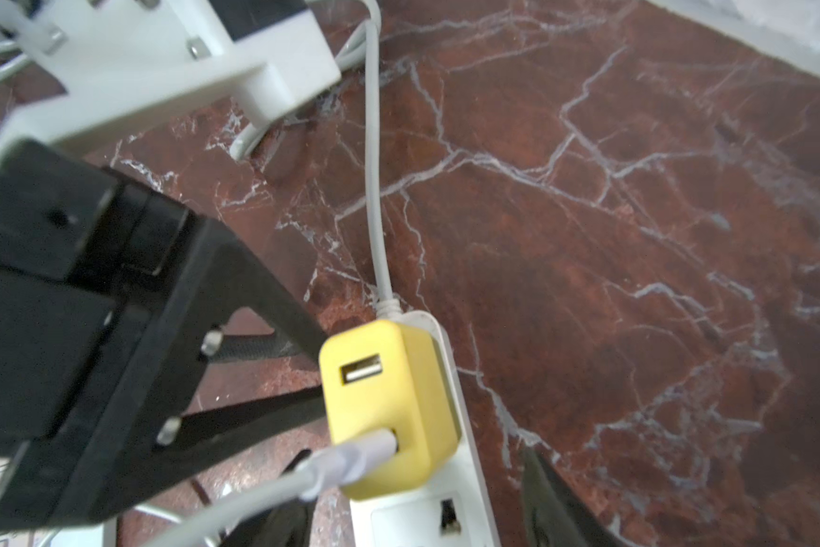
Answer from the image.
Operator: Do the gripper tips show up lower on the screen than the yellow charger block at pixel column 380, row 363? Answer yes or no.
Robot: yes
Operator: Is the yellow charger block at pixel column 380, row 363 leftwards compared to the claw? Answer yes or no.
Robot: yes
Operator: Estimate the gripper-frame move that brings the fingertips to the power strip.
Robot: 6 mm to the right, 34 mm down, 3 mm forward
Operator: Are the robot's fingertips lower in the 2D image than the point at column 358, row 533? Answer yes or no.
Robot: no
